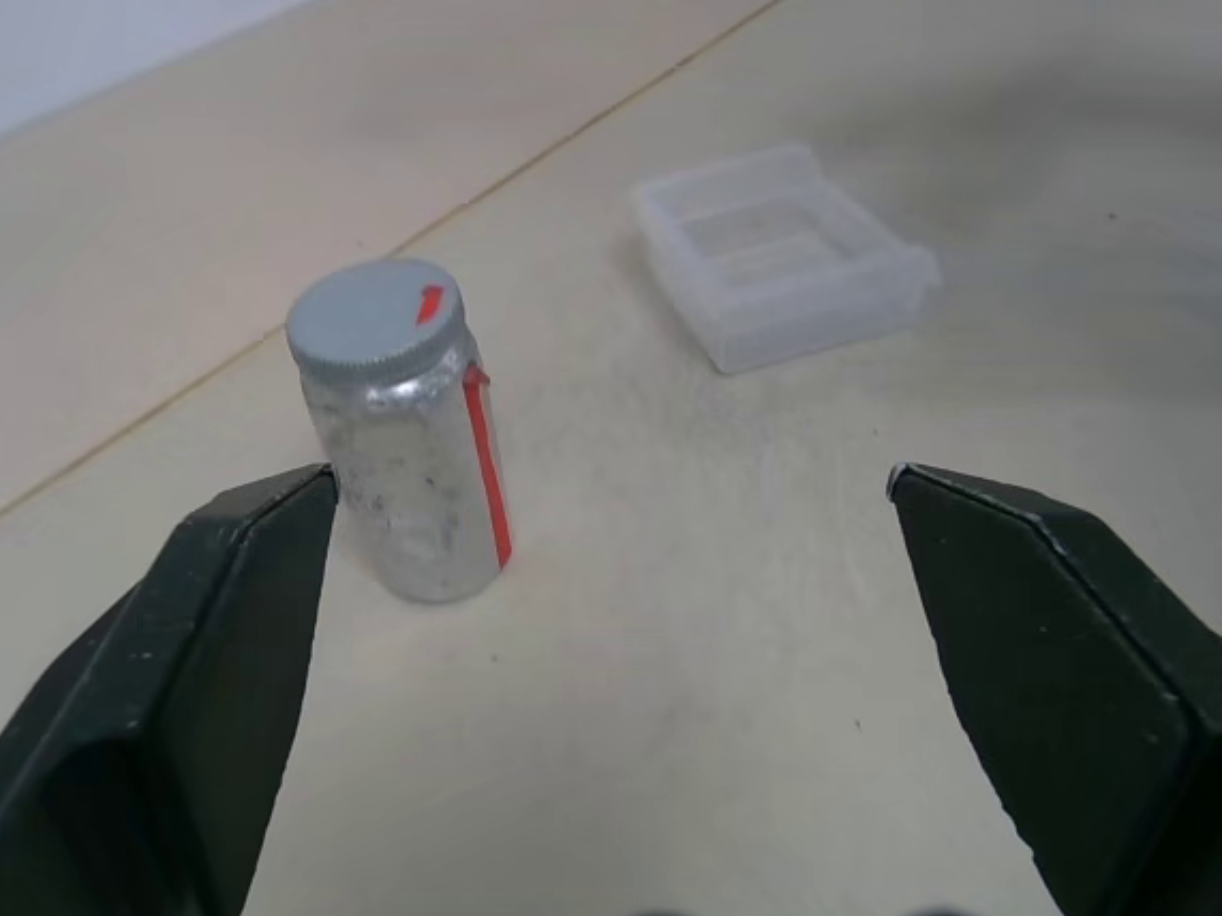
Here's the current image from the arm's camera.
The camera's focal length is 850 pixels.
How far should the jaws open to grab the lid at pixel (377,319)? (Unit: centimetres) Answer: 4.6 centimetres.
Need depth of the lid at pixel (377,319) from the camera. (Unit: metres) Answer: 0.228 metres.
